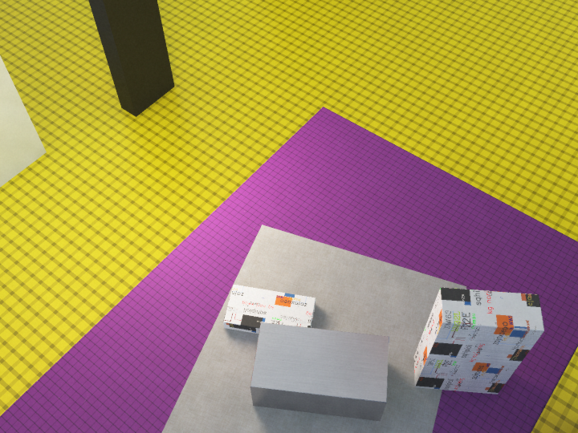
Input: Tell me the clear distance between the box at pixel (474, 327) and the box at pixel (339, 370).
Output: about 2in
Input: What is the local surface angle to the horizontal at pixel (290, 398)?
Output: about 90 deg
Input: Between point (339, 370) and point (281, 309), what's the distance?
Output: about 7in
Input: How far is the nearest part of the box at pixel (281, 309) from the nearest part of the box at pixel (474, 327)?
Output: about 7in
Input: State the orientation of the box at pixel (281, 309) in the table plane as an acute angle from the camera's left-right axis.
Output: about 11 deg
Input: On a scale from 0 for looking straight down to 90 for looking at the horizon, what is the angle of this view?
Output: about 36 deg
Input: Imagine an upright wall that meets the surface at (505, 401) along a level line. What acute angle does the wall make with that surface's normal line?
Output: about 0 deg
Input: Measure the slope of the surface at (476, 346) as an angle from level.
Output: about 90 deg
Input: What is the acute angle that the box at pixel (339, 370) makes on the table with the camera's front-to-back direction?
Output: about 82 deg
